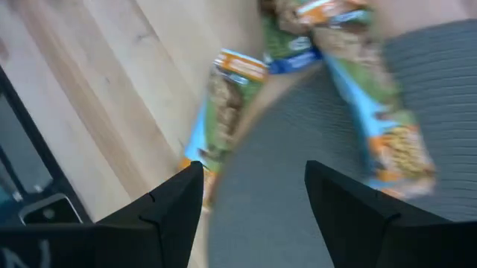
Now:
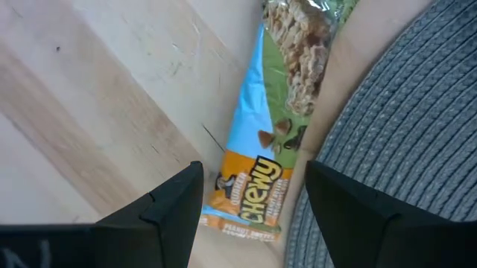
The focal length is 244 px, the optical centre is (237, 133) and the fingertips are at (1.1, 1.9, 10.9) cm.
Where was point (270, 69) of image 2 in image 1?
[207, 116]
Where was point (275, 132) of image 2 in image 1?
[206, 148]
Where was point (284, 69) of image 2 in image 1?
[214, 118]
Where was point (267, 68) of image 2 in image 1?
[207, 116]
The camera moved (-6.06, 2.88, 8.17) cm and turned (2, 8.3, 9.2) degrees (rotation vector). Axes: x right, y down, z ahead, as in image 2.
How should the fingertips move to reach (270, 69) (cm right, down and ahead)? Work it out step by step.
In image 1: (207, 116)
Lens distortion: small
Without the rotation = (207, 116) rotated by (-2, -8.3, -9.2) degrees = (169, 132)
Disparity in x = 169 - 270 = -101 px
Pixels from centre = 169 - 237 = -68 px
Depth = (focal length * move right - pixels from centre * move ahead) / disparity = (244 * (-6.06) - (-68) * 8.17) / (-101) = (-1478.64 - (-555.56)) / (-101) = -923.08 / (-101) = 9.1 cm
Right of the camera = (x - centre x) * depth / focal length = (270 - 237) * 9.1 / 244 = 1.2 cm
Down from the camera = (y - centre y) * depth / focal length = (69 - 133) * 9.1 / 244 = -2.4 cm
From the fingertips = (right, down, depth) - fingertips = (1.2, -2.4, 9.1) - (1.1, 1.9, 10.9) = (0.1, -4.3, -1.8) cm
Between the fingers? no
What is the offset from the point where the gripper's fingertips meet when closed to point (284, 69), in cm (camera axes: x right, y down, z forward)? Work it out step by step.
In image 1: (214, 118)
Lens distortion: small
Without the rotation = (214, 118) rotated by (-2, -8.3, -9.2) degrees = (176, 133)
Disparity in x = 176 - 284 = -108 px
Pixels from centre = 176 - 237 = -61 px
Depth = (focal length * move right - pixels from centre * move ahead) / disparity = (244 * (-6.06) - (-61) * 8.17) / (-108) = (-1478.64 - (-498.37)) / (-108) = -980.27 / (-108) = 9.1 cm
Right of the camera = (x - centre x) * depth / focal length = (284 - 237) * 9.1 / 244 = 1.8 cm
Down from the camera = (y - centre y) * depth / focal length = (69 - 133) * 9.1 / 244 = -2.4 cm
From the fingertips = (right, down, depth) - fingertips = (1.8, -2.4, 9.1) - (1.1, 1.9, 10.9) = (0.7, -4.3, -1.8) cm
Between the fingers? no
